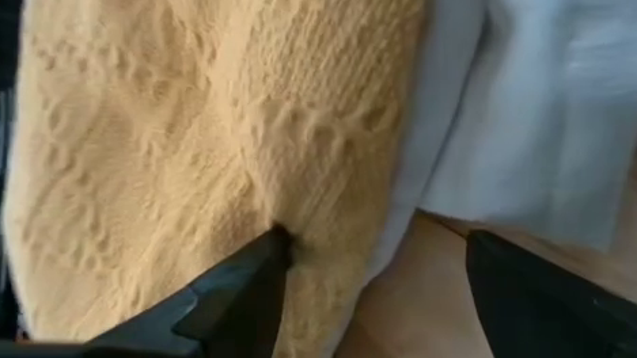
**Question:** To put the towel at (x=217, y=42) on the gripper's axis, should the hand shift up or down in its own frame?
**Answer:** Up.

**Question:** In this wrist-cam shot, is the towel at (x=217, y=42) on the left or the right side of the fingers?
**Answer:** Left.

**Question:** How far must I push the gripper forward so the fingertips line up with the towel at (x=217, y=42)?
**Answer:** ~1.4 centimeters.

